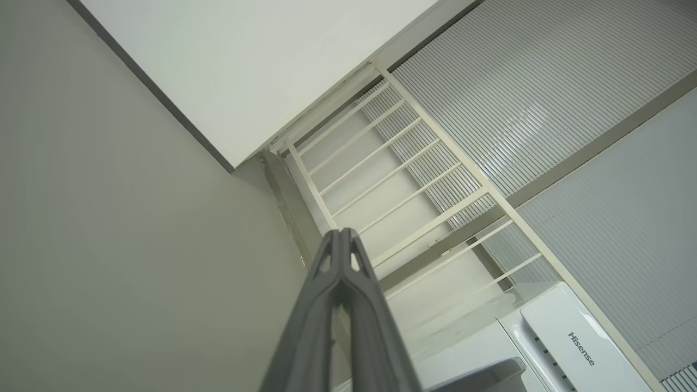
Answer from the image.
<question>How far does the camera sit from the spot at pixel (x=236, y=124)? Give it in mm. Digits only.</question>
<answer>1076</answer>
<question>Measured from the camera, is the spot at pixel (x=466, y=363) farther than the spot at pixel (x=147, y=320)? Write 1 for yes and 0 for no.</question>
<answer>0</answer>
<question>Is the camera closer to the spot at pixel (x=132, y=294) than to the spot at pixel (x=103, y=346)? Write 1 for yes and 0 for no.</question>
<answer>0</answer>
